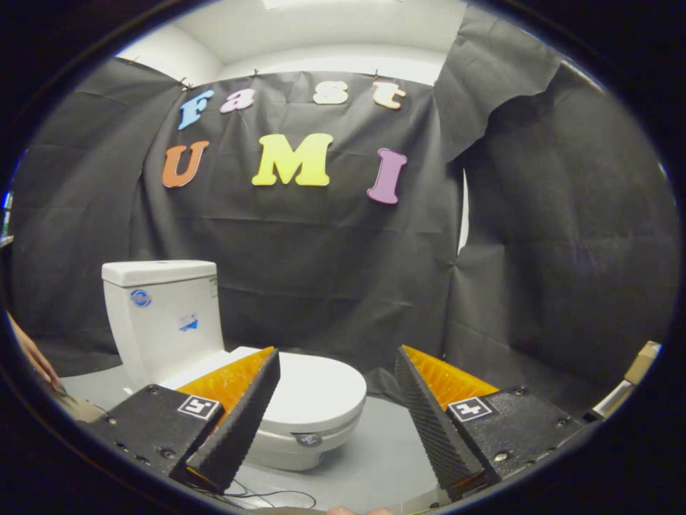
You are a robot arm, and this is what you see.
Between the tank located at (163, 314) and the toilet located at (214, 357), the lens is nearest to the tank.
Point (274, 111) appears at a camera distance of 101.2cm.
The toilet located at (214, 357) lies at a distance from the tank located at (163, 314) of about 28.8cm.
